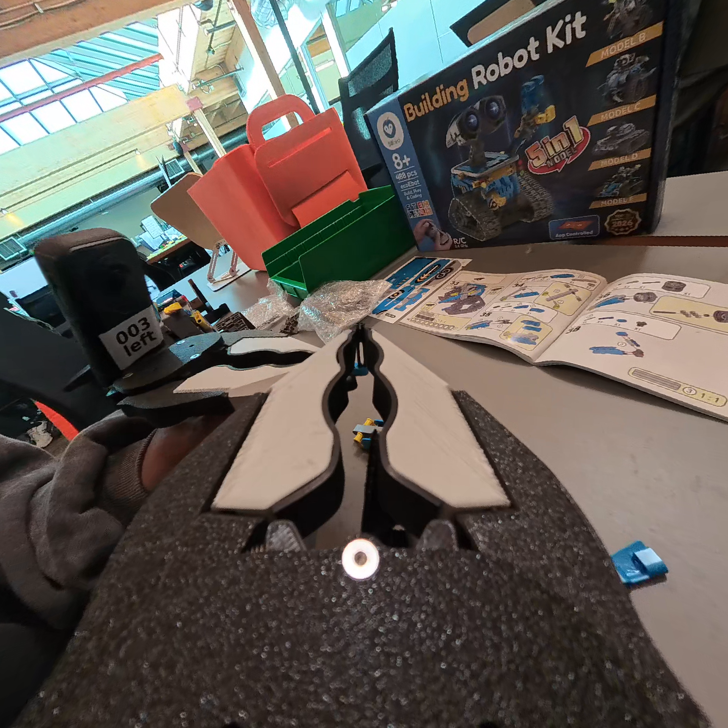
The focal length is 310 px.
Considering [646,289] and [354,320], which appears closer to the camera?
[646,289]

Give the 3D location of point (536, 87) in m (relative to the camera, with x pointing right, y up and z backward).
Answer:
(0.170, 0.272, -0.301)

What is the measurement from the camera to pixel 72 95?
428.6 centimetres

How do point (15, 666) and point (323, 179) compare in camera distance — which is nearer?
point (15, 666)

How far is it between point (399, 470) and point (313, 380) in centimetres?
4.3

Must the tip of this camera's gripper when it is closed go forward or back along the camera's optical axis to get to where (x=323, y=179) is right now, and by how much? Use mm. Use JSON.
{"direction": "forward", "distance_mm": 526}

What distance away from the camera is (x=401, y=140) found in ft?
1.398

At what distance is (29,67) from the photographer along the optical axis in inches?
154.02

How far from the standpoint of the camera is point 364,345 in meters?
0.134

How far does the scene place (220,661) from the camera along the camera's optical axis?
4.1cm

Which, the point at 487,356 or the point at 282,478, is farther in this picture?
the point at 487,356

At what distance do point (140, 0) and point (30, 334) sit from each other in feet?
16.316

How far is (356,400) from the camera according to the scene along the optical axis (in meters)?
0.327

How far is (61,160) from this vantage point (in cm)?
439.7

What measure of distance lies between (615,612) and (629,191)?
421mm

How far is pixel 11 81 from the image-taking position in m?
3.895

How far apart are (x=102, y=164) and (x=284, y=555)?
6.820 metres

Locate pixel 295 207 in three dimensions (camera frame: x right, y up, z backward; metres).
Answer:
(-0.147, 0.336, -0.655)

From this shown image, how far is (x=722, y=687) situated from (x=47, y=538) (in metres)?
0.360

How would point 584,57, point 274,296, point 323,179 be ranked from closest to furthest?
1. point 584,57
2. point 274,296
3. point 323,179

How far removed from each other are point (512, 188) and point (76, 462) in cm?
51.6

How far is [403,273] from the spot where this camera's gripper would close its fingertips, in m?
0.404

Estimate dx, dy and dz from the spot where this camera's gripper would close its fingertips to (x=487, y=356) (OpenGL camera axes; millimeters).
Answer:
(121, -8, -145)

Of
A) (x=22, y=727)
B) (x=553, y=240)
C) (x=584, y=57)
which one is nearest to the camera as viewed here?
(x=22, y=727)

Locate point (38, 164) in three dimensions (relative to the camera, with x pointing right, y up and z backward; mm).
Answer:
(-4553, 2790, -4277)

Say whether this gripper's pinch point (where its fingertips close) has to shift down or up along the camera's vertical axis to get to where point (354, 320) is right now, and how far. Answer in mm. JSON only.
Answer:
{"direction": "up", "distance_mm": 45}

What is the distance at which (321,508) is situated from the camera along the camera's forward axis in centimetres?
7.2
